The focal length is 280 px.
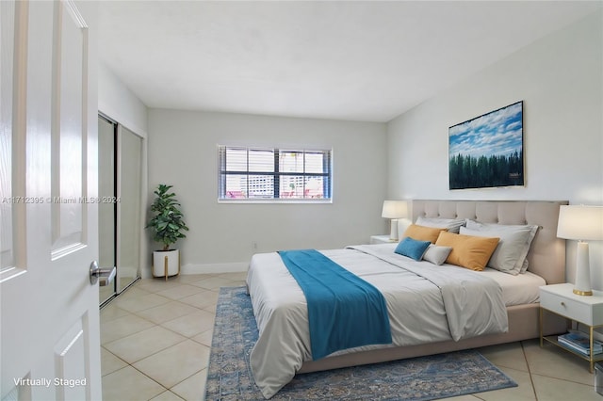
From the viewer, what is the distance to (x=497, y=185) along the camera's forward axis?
3016 millimetres

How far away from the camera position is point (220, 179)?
4.81m

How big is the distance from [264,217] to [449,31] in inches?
141

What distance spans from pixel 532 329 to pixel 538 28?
256 centimetres

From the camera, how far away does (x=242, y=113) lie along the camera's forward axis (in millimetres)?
4727

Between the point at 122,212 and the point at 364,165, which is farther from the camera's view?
the point at 364,165

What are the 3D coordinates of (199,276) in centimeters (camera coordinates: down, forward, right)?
(120, 446, -162)

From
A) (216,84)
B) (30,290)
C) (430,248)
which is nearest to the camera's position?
(30,290)

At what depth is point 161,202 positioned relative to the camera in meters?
4.30

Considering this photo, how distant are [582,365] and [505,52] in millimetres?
2791

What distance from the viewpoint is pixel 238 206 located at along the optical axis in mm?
4801

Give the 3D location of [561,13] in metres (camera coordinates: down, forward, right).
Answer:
(-1.49, 2.24, 2.06)

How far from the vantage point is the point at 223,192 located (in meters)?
4.84

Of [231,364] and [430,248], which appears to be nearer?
[231,364]

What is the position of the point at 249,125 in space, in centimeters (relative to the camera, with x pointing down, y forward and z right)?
(-127, 479, -89)

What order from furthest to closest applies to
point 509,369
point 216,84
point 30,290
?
point 216,84
point 509,369
point 30,290

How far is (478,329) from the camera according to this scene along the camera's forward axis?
84.0 inches

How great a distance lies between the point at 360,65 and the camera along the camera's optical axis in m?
3.06

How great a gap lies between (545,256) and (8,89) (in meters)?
3.39

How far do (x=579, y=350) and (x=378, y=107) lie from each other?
3628mm

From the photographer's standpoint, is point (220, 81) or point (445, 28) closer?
point (445, 28)

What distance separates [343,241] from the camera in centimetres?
518

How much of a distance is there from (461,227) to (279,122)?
3237mm
